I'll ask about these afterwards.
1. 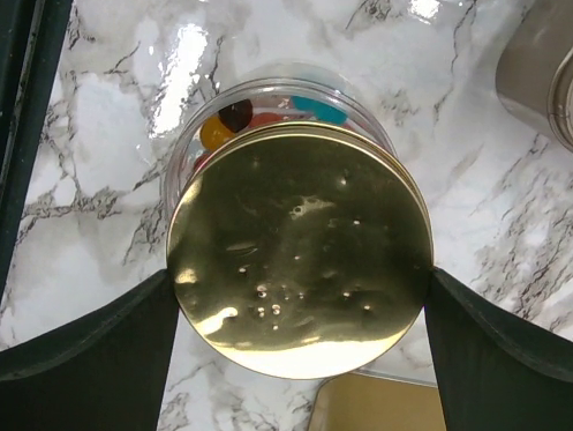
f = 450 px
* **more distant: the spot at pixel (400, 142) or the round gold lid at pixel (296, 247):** The spot at pixel (400, 142)
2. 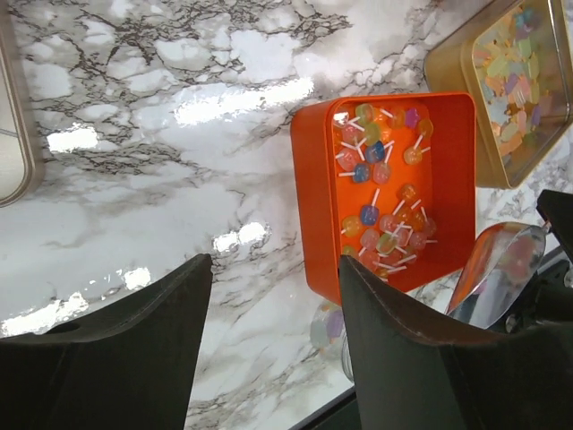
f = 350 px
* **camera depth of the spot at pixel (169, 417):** 10 centimeters
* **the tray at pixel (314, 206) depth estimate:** 31 centimeters
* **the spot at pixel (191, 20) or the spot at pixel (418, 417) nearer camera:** The spot at pixel (418, 417)
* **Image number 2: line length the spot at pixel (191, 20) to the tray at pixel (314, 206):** 17 centimeters
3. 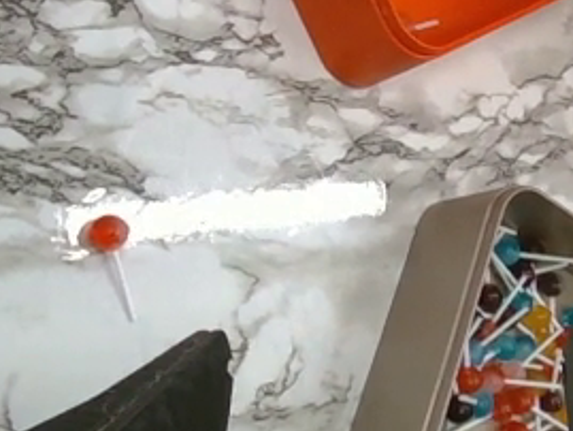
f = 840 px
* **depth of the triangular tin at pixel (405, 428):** 34 centimeters
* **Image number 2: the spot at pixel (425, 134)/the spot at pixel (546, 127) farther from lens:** The spot at pixel (546, 127)
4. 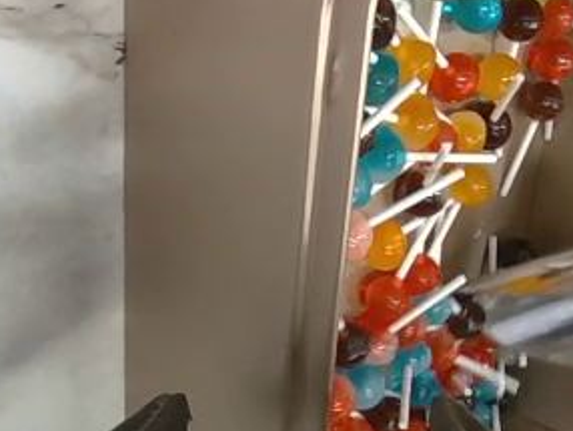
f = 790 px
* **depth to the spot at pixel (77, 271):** 17 centimeters
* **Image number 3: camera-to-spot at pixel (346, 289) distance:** 39 centimeters
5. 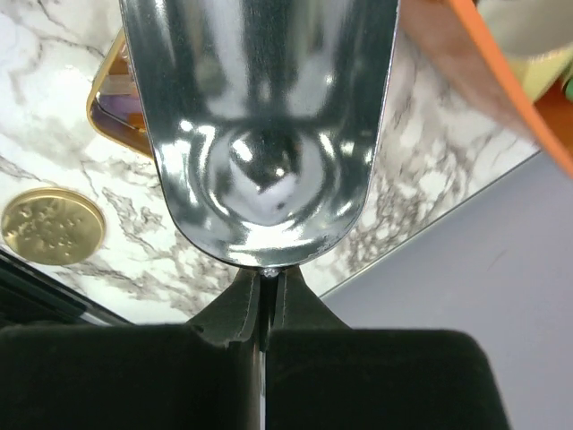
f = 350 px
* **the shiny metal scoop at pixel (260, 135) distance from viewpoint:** 10 centimeters
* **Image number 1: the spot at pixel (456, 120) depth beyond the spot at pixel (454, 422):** 8 centimeters
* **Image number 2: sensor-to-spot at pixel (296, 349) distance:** 35 centimeters
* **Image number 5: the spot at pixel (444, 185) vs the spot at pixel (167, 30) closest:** The spot at pixel (167, 30)
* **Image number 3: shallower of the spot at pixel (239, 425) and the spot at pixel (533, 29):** The spot at pixel (239, 425)
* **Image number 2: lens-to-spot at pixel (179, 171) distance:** 27 centimeters
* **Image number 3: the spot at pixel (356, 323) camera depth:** 39 centimeters
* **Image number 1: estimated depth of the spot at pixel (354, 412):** 23 centimeters
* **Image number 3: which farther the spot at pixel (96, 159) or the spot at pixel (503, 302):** The spot at pixel (503, 302)
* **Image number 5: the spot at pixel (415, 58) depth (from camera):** 37 centimeters
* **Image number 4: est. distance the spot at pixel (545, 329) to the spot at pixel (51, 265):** 13 centimeters
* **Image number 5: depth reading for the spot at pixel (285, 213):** 10 centimeters
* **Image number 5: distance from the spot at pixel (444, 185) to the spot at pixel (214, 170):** 47 centimeters
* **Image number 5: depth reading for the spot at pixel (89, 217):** 34 centimeters
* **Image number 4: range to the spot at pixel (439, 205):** 23 centimeters
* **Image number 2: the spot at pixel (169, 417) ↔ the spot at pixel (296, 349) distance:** 27 centimeters
